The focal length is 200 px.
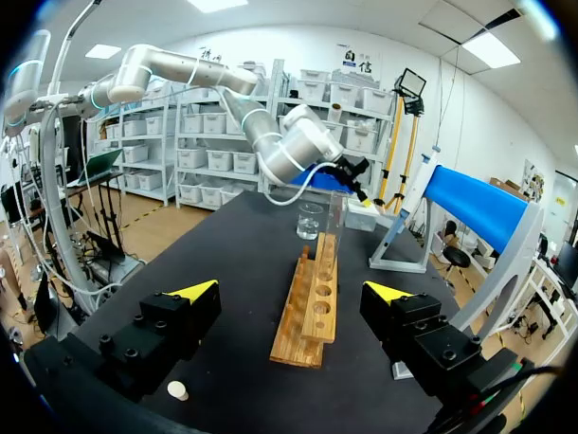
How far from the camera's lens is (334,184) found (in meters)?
1.837

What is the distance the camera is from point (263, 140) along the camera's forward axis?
0.491 metres

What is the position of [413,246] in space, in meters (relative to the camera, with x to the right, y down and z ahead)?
(0.398, 0.097, 0.547)

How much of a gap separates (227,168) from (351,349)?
84.43 inches

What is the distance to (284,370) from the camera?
20.3 cm

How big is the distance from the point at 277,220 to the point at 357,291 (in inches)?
13.71

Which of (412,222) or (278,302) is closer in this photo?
(278,302)

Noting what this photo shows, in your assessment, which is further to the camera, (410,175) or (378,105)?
(410,175)

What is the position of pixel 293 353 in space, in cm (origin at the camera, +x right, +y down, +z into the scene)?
(0.5, 17.9, 21.7)

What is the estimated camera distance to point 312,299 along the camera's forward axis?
227 mm

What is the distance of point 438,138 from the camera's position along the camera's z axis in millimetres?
1830

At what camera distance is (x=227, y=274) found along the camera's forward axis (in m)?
0.371

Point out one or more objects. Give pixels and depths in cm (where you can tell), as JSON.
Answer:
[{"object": "wooden rack", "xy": [312, 300], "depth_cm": 22.6}, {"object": "clear test tube", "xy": [336, 215]}, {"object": "white stopper", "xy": [177, 390]}, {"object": "glass beaker", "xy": [310, 220]}]

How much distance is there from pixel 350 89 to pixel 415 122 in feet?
2.477

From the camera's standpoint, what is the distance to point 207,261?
398 millimetres

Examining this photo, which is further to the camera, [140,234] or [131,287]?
[140,234]

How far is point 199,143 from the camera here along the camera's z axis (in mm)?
2462
